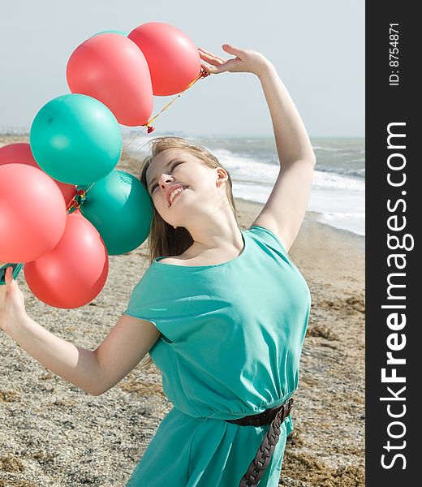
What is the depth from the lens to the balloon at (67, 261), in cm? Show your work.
Opposite edges: (98, 232), (40, 300)
True span across the view ≈ 26.4 cm
Span in pixels = √((98 − 40)² + (300 − 232)²) = 89 px
Focal length ≈ 650 px
Distance from the camera = focal length × true span ÷ span in pixels = 650 × 26.4 ÷ 89 = 192.8 cm
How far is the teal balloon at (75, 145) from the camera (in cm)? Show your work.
Opposite edges: (29, 139), (122, 139)
True span across the view ≈ 26.1 cm
Span in pixels = 122 − 29 = 93 px
Distance from the camera = focal length × true span ÷ span in pixels = 650 × 26.1 ÷ 93 = 182.4 cm
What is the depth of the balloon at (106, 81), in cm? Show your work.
Opposite edges: (118, 34), (119, 123)
True span across the view ≈ 27.6 cm
Span in pixels = √((119 − 118)² + (123 − 34)²) = 89 px
Distance from the camera = focal length × true span ÷ span in pixels = 650 × 27.6 ÷ 89 = 201.6 cm
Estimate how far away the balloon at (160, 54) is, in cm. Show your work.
Opposite edges: (150, 22), (181, 91)
True span across the view ≈ 25.9 cm
Span in pixels = √((181 − 150)² + (91 − 22)²) = 76 px
Distance from the camera = focal length × true span ÷ span in pixels = 650 × 25.9 ÷ 76 = 221.5 cm
